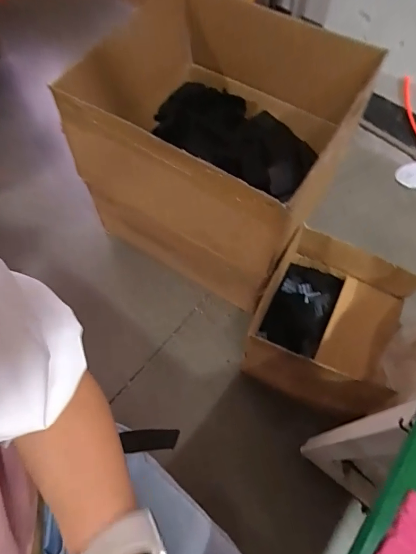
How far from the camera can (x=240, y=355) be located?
1098mm

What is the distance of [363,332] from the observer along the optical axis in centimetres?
106.3

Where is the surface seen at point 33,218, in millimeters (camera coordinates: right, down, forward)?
(-667, -226, 1554)

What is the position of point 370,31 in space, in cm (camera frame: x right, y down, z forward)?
(42.4, -64.1, 102.9)

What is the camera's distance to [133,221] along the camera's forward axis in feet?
3.64

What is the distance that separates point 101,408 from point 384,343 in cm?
71.6

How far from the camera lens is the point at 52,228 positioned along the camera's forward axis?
1.57 metres

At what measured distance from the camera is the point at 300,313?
1.02m

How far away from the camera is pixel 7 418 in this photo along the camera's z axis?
0.27 meters

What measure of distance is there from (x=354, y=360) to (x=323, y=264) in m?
0.28

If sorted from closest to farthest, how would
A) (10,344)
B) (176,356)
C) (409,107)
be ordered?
(10,344), (176,356), (409,107)

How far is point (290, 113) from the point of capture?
1.15 meters

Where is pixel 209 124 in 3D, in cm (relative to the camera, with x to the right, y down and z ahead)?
(0.3, -43.5, 113.7)

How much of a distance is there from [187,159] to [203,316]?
0.54 m

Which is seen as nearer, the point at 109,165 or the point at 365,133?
the point at 109,165

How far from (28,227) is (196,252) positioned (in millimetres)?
823

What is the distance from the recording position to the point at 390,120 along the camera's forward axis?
1.30m

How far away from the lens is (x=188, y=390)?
110.8 cm

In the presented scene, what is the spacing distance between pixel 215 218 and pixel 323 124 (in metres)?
0.56

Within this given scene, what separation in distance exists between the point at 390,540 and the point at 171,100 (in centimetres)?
108.1

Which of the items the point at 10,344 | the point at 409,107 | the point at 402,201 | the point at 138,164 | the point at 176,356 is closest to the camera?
the point at 10,344

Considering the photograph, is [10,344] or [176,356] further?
[176,356]

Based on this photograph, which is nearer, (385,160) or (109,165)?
(109,165)
